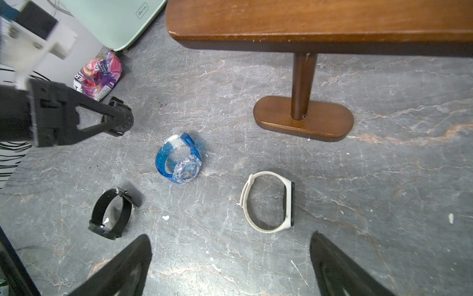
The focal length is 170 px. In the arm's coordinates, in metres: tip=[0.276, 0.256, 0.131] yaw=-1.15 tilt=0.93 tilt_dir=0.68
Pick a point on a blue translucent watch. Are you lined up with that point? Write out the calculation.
Blue translucent watch: pixel (186, 169)
Going straight down, the gripper lands at: (265, 233)
Offset right in the picture ≈ -0.099 m
Offset up in the picture ≈ 0.075 m
Picture right, in the arm's axes = (cos(yaw), sin(yaw)) = (cos(-1.15), sin(-1.15)) = (0.408, -0.913)
Picture up, in the arm's axes = (-sin(yaw), cos(yaw)) = (0.913, 0.408)
Move = offset right × picture right + offset up × picture up = -0.099 × (0.408, -0.913) + 0.075 × (0.913, 0.408) = (0.028, 0.121) m
Target = tip + move = (0.276, 0.256) + (0.028, 0.121) = (0.304, 0.377) m
Distance to move = √(0.028² + 0.121²) = 0.124 m
Lined up (within 0.02 m)? 0.124 ≥ 0.02, so no
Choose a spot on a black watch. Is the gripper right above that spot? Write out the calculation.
Black watch: pixel (97, 227)
Going straight down, the gripper lands at: (265, 233)
Offset right in the picture ≈ -0.227 m
Offset up in the picture ≈ 0.005 m
Picture right, in the arm's axes = (cos(yaw), sin(yaw)) = (cos(-1.15), sin(-1.15)) = (0.408, -0.913)
Picture up, in the arm's axes = (-sin(yaw), cos(yaw)) = (0.913, 0.408)
Move = offset right × picture right + offset up × picture up = -0.227 × (0.408, -0.913) + 0.005 × (0.913, 0.408) = (-0.088, 0.209) m
Target = tip + move = (0.276, 0.256) + (-0.088, 0.209) = (0.188, 0.465) m
Distance to move = √((-0.088)² + 0.209²) = 0.227 m
Lined up (within 0.02 m)? 0.227 ≥ 0.02, so no
